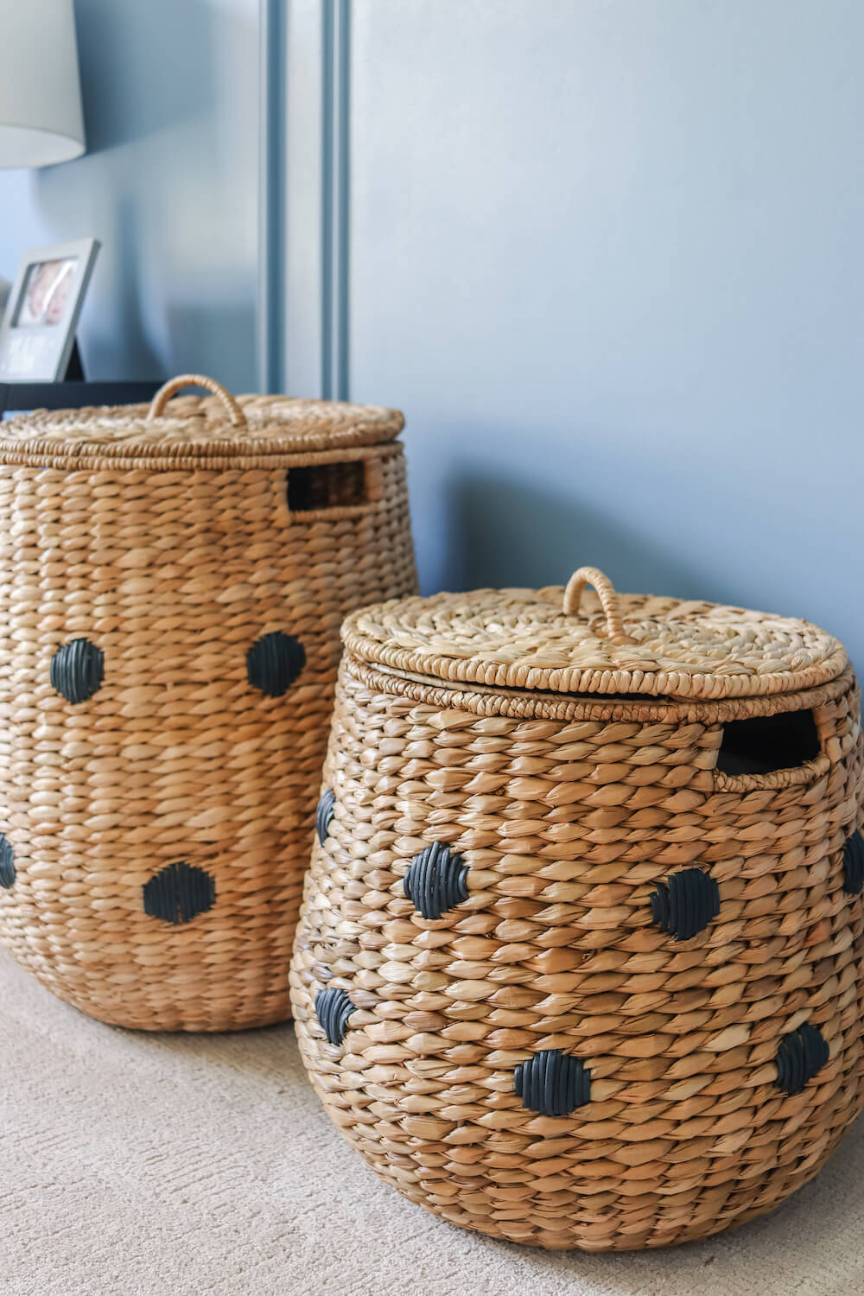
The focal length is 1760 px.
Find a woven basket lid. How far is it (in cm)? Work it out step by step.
Location: (594, 642)
Opposite edges: (342, 630), (843, 657)
Size in pixels = sqrt((843 - 342)^2 + (657 - 630)^2) = 502 px
True size: about 36.8 cm
Distance from the camera = focal length * true size / size in pixels = 1760 * 36.8 / 502 = 129.0 cm
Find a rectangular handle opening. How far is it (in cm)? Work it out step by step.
Location: (768, 743)
Opposite edges: (718, 754), (817, 733)
Size in pixels = sqrt((817 - 718)^2 + (754 - 733)^2) = 101 px
True size: about 8.0 cm
Distance from the camera = focal length * true size / size in pixels = 1760 * 8.0 / 101 = 139.4 cm
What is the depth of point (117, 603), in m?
1.458
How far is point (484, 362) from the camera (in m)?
1.717
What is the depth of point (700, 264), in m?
1.494
